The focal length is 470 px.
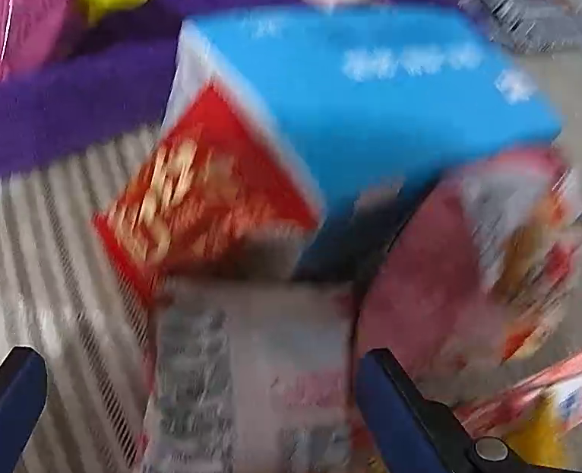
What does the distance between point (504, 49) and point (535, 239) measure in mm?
334

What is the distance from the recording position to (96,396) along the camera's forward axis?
0.121 meters

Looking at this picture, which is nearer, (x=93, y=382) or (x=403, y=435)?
(x=403, y=435)

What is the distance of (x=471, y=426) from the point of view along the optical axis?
0.126m

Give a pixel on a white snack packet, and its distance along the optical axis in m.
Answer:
(248, 409), 0.113 m

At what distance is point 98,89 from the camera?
0.494ft

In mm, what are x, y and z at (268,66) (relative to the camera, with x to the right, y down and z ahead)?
(-6, -51, 135)

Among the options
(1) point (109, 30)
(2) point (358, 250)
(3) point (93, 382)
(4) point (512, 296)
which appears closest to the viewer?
(4) point (512, 296)

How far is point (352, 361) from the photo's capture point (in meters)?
0.137

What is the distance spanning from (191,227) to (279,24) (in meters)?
0.079

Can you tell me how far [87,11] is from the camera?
0.164 meters

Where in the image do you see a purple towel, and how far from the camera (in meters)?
(28, 112), 0.139 meters

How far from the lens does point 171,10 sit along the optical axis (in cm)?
23.7

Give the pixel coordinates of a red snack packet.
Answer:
(203, 204)

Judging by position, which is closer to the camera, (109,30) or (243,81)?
(243,81)

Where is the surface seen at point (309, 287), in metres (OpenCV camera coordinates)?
(0.006, 0.015, 0.139)

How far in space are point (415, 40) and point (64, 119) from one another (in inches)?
5.48

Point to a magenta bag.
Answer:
[20,14]

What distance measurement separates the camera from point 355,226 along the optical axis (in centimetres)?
12.9

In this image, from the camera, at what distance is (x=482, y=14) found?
364 mm

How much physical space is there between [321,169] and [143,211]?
0.175 feet

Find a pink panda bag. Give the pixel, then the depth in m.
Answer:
(476, 280), 0.112 m
